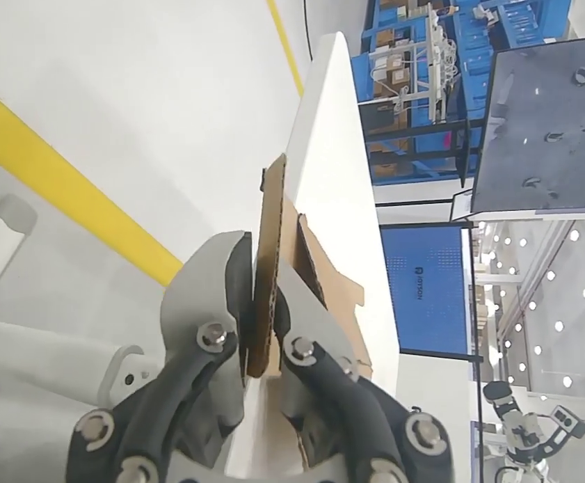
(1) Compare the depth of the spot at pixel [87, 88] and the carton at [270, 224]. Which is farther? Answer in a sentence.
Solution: When the spot at pixel [87, 88] and the carton at [270, 224] are compared by camera distance, the farther is the spot at pixel [87, 88].
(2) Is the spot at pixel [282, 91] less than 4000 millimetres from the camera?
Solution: yes
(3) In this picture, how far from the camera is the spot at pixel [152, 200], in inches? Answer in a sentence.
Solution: Measured from the camera, the spot at pixel [152, 200] is 35.8 inches away.
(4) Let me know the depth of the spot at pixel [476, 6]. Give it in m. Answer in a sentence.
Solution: From the viewpoint of this photo, the spot at pixel [476, 6] is 3.658 metres away.
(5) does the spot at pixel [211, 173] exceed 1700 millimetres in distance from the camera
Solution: no
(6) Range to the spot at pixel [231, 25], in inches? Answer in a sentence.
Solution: The distance from the camera to the spot at pixel [231, 25] is 52.3 inches.
